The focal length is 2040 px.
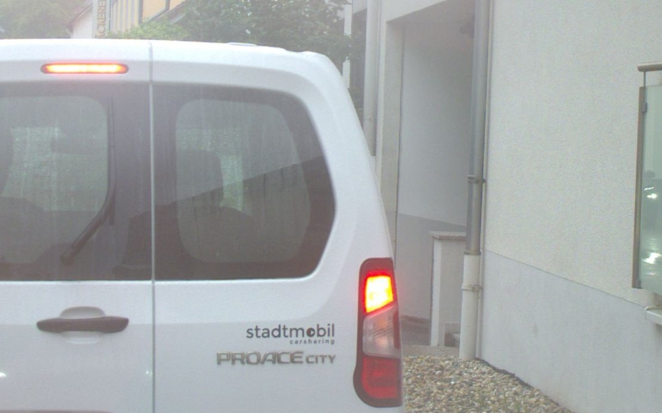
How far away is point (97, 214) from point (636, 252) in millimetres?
5181

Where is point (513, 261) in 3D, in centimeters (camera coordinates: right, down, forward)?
(119, 36, 1336)

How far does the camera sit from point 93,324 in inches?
215

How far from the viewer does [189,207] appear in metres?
5.57

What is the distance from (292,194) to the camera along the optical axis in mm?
5604

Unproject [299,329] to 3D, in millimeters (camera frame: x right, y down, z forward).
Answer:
(-84, 332, 5543)

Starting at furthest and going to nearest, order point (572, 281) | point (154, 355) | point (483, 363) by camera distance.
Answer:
point (483, 363)
point (572, 281)
point (154, 355)

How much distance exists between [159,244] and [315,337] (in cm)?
49

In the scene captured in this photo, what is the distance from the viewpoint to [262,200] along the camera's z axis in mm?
5552

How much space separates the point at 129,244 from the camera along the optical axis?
5.53m

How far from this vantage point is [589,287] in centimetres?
1121

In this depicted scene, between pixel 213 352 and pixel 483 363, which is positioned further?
pixel 483 363

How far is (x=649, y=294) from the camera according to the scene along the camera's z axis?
993 centimetres

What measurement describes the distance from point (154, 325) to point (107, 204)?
1.14 feet

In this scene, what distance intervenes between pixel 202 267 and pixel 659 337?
4.55 metres

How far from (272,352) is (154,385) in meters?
0.33

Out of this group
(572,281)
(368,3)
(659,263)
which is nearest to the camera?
(659,263)

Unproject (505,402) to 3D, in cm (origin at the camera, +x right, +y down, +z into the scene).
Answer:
(100, 112, 1177)

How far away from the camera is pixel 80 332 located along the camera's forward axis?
544cm

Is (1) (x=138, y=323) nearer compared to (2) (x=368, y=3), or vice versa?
(1) (x=138, y=323)

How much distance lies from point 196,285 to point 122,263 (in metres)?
0.22

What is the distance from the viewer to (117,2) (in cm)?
7309

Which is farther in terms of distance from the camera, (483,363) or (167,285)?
(483,363)
